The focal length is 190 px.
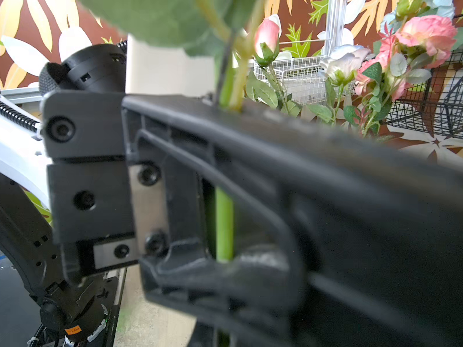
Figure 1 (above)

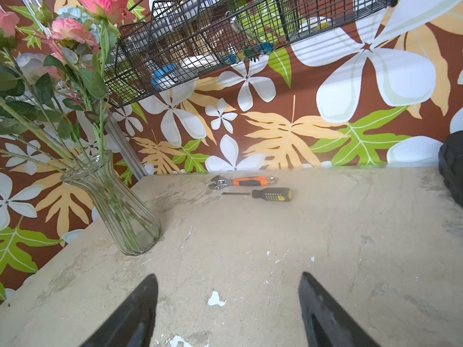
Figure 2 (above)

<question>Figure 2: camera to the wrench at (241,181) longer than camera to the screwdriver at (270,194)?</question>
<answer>yes</answer>
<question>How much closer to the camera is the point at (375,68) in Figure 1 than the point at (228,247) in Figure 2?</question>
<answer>97 mm</answer>
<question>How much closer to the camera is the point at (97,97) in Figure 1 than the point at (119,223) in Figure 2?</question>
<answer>354 mm</answer>
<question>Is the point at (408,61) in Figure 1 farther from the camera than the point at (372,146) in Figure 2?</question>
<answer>no</answer>
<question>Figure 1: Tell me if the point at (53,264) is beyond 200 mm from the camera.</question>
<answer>yes</answer>
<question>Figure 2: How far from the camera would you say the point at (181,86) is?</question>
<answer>549 mm</answer>
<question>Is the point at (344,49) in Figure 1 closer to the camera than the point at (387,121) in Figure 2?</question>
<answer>yes</answer>
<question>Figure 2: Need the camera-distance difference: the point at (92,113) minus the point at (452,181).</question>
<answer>78 mm</answer>
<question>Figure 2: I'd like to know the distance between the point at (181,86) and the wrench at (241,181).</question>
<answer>304 mm</answer>
